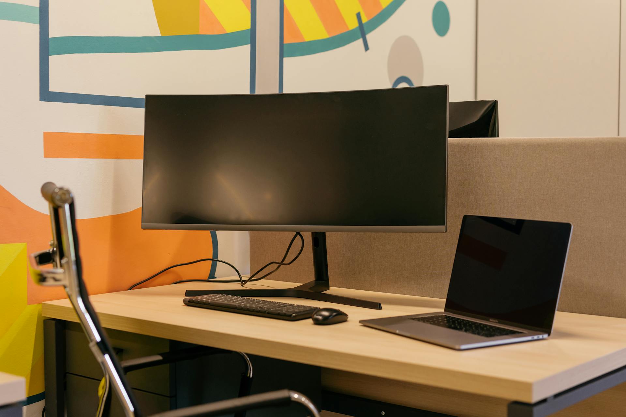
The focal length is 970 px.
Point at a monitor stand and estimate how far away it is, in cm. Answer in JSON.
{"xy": [305, 288], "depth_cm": 245.0}
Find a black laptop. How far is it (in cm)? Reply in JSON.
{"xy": [495, 285], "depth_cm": 210.1}
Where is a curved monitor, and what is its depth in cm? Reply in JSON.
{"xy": [297, 161], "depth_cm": 240.7}
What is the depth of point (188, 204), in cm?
245.2
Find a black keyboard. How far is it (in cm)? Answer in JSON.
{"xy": [251, 306], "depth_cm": 218.6}
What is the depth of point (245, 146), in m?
2.443
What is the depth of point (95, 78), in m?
2.458
